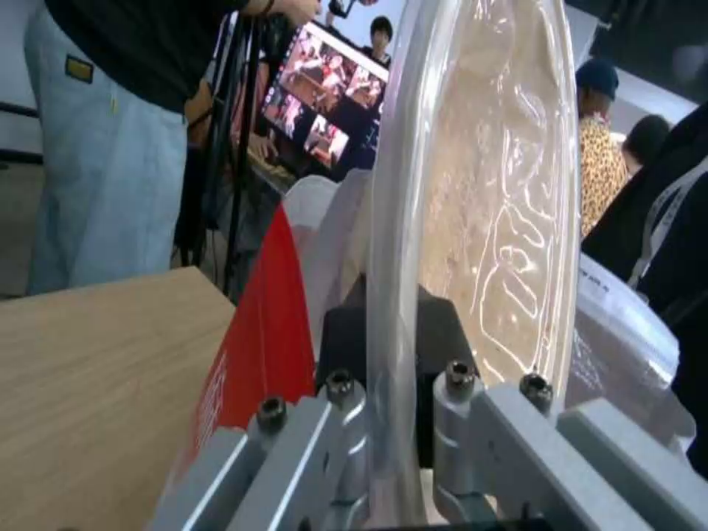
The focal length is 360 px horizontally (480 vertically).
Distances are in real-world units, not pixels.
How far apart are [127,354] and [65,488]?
0.143 m

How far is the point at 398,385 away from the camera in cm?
10.3

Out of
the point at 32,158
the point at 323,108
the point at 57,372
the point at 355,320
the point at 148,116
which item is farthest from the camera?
the point at 32,158

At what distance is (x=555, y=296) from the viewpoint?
189 mm

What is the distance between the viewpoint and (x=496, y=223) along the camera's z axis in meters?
0.187

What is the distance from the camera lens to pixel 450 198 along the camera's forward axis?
17.9 cm

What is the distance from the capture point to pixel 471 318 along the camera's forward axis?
184mm

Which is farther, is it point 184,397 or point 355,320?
point 184,397

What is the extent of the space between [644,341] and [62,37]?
92.3cm

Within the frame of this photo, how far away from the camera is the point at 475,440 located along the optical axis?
89 millimetres

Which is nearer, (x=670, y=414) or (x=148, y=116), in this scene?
(x=670, y=414)

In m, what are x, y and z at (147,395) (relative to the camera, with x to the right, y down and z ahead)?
(-0.231, 0.100, 0.402)

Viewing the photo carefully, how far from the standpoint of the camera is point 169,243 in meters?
0.845

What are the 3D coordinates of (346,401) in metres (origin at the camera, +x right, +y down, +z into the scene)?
(-0.002, 0.026, 0.099)

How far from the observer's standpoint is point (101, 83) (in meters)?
0.671

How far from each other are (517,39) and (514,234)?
0.235ft

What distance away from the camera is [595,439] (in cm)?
7.6

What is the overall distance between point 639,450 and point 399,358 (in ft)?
0.179

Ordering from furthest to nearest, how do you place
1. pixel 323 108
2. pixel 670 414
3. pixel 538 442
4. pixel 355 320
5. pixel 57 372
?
1. pixel 323 108
2. pixel 57 372
3. pixel 670 414
4. pixel 355 320
5. pixel 538 442

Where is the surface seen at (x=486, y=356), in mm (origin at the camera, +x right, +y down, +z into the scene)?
(68, 31, 184)

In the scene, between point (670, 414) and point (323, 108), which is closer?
point (670, 414)

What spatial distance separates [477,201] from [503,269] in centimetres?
3.0

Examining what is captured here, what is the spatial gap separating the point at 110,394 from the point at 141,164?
0.476 meters
